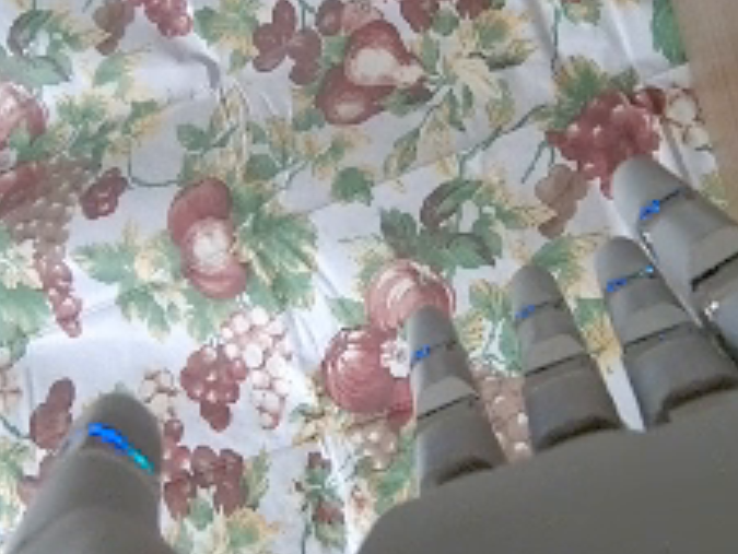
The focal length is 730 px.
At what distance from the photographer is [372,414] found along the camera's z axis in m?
0.56

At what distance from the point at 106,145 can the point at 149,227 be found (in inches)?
4.13

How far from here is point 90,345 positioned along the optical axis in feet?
2.06

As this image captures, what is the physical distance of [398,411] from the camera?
21.84 inches

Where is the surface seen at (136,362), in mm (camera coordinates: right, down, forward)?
(-195, 66, 618)

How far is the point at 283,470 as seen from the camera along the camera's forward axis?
57.5 centimetres

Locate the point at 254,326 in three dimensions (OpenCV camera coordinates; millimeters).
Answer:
(-91, 36, 580)

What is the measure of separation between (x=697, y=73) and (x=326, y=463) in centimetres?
37.5

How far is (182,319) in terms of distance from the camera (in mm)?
599

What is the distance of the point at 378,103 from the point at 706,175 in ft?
0.80

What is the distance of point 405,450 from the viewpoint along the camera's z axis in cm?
55.0

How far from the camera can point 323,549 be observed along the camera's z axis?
1.825 feet

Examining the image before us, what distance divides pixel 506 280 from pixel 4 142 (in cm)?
48.4

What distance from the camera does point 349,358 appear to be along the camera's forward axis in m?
0.56

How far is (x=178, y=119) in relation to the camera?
2.067ft

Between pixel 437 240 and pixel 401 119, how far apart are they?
9.7cm

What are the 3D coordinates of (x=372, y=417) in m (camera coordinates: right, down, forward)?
(0.003, 0.100, 0.561)
